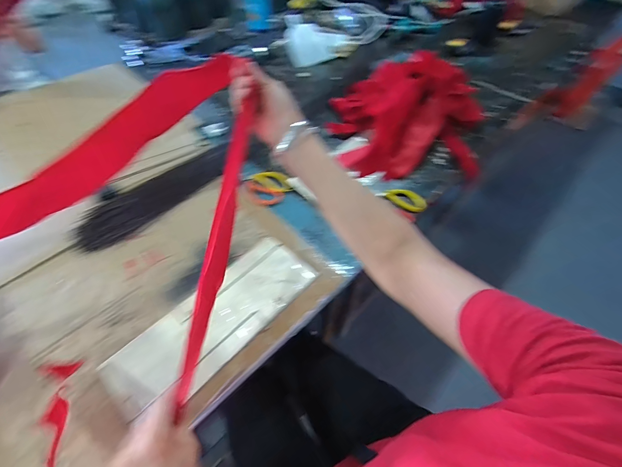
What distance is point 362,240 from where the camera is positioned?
0.412m

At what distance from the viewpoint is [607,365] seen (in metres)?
0.204

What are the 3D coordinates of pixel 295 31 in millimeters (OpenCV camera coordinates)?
(-62, -781, 1155)

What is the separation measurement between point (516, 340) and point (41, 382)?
0.655 m

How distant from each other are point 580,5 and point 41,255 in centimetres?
186.7

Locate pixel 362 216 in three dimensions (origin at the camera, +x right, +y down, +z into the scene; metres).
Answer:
(0.070, -0.023, 0.402)

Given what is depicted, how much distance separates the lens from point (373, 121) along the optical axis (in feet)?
2.773

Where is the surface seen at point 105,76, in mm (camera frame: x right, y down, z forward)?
(-760, -577, 1104)

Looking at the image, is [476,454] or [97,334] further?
[97,334]

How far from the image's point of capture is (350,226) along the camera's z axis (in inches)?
16.32

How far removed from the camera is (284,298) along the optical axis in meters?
0.567

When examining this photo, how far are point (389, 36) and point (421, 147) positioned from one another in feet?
2.269

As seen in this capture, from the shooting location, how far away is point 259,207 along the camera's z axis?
689 mm

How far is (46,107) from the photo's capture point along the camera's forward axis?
1.020m

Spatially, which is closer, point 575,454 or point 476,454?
point 575,454

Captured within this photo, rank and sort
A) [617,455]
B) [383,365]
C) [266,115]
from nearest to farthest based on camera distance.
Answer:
1. [617,455]
2. [266,115]
3. [383,365]

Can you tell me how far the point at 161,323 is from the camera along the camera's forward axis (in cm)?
52.6

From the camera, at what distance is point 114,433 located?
1.438 ft

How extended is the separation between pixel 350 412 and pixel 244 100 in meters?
0.579

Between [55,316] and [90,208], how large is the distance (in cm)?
23.4

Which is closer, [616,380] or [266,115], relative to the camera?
[616,380]

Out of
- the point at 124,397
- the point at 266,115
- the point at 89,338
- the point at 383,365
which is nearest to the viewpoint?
the point at 266,115

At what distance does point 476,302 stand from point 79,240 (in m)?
0.731
